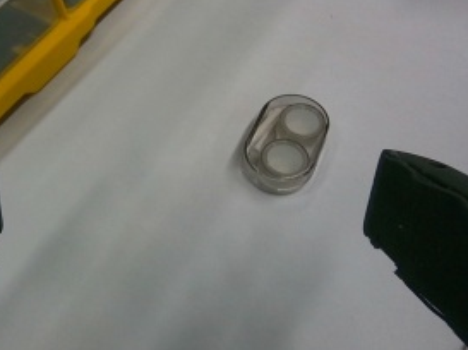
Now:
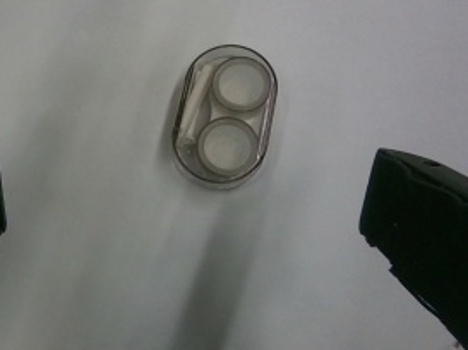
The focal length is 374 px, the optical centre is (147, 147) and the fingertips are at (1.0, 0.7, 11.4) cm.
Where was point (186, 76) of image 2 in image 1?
[260, 111]
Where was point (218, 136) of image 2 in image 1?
[279, 151]
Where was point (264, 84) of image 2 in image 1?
[319, 124]
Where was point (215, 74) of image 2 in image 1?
[283, 112]
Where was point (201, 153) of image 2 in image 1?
[264, 158]
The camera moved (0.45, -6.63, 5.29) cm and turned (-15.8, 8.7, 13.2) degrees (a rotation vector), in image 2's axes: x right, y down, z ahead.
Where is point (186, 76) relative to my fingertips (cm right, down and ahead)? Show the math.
Match in image 1: (260, 111)
Lens distortion: small
Without the rotation = (260, 111) rotated by (15.8, -8.7, -13.2) degrees = (183, -15)
Disparity in y = -15 - 76 = -91 px
Pixels from centre = -15 - 147 = -162 px
Depth = (focal length · move down - pixels from centre · move ahead) / disparity = (374 · (-6.63) - (-162) · 5.29) / (-91) = (-2479.62 - (-856.98)) / (-91) = -1622.64 / (-91) = 17.8 cm
Right of the camera = (x - centre x) · depth / focal length = (186 - 147) · 17.8 / 374 = 1.9 cm
Down from the camera = (y - centre y) · depth / focal length = (76 - 147) · 17.8 / 374 = -3.4 cm
Offset = (right, down, depth) - fingertips = (1.9, -3.4, 17.8) - (1.0, 0.7, 11.4) = (0.9, -4.1, 6.4) cm
Between the fingers? no
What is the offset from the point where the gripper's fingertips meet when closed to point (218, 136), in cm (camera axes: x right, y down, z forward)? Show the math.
Match in image 1: (279, 151)
Lens distortion: small
Without the rotation = (279, 151) rotated by (15.8, -8.7, -13.2) degrees = (208, 24)
Disparity in y = 24 - 136 = -112 px
Pixels from centre = 24 - 147 = -123 px
Depth = (focal length · move down - pixels from centre · move ahead) / disparity = (374 · (-6.63) - (-123) · 5.29) / (-112) = (-2479.62 - (-650.67)) / (-112) = -1828.95 / (-112) = 16.3 cm
Right of the camera = (x - centre x) · depth / focal length = (218 - 147) · 16.3 / 374 = 3.1 cm
Down from the camera = (y - centre y) · depth / focal length = (136 - 147) · 16.3 / 374 = -0.5 cm
Offset = (right, down, depth) - fingertips = (3.1, -0.5, 16.3) - (1.0, 0.7, 11.4) = (2.1, -1.2, 4.9) cm
Between the fingers? no
